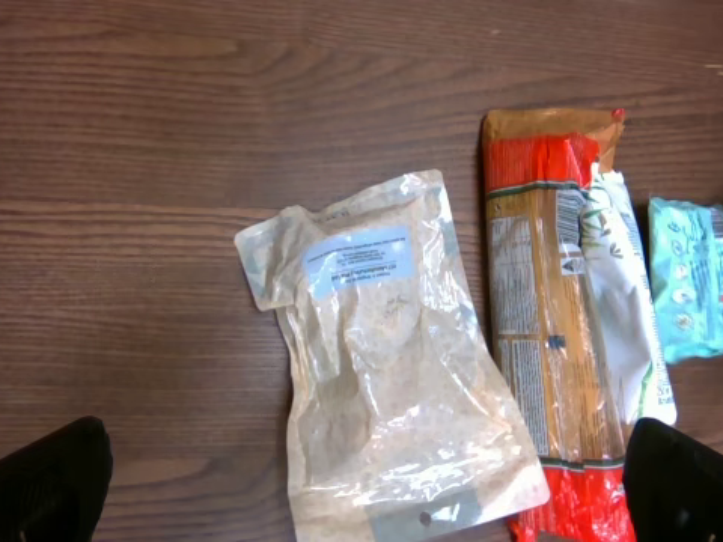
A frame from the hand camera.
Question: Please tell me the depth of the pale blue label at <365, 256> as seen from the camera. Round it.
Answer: 0.31 m

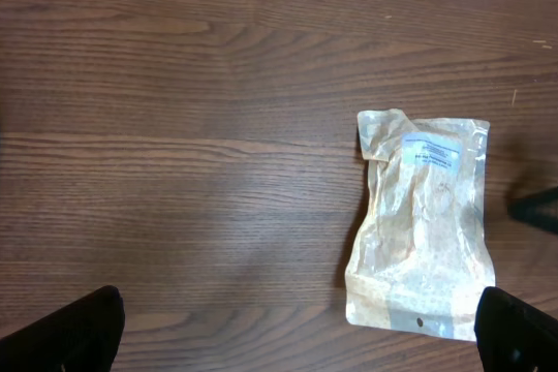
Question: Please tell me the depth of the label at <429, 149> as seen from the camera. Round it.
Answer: 0.33 m

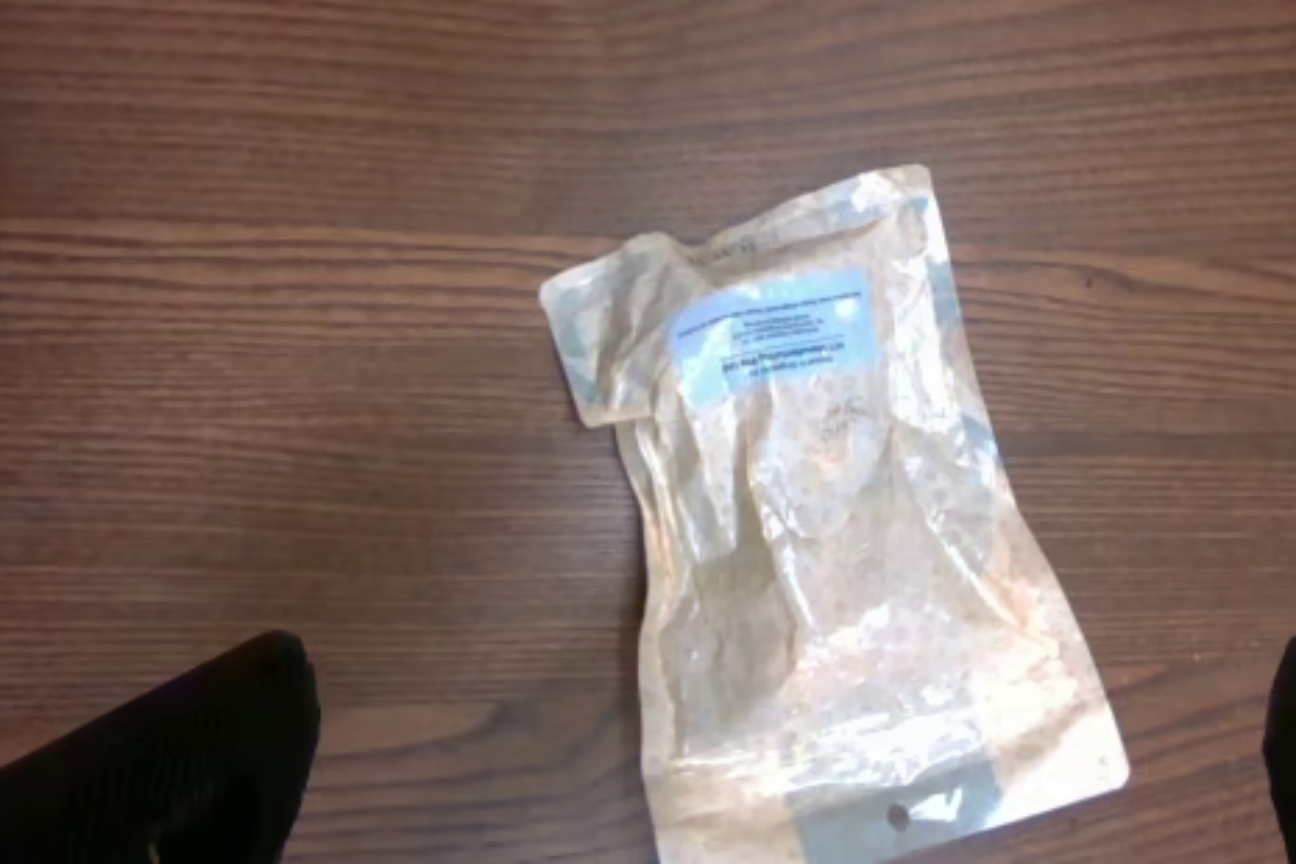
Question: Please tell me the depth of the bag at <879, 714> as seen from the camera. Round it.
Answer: 0.30 m

